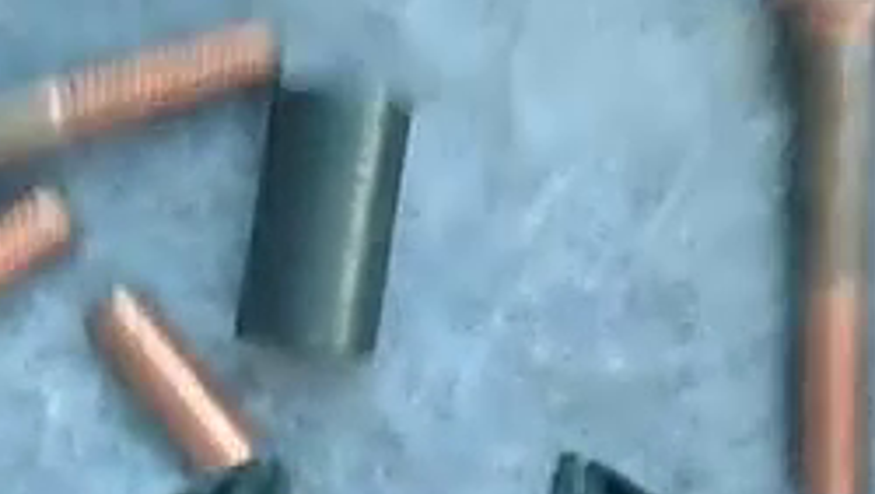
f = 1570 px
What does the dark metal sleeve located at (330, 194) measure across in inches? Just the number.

0.7

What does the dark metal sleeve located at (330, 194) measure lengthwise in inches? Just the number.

1.3

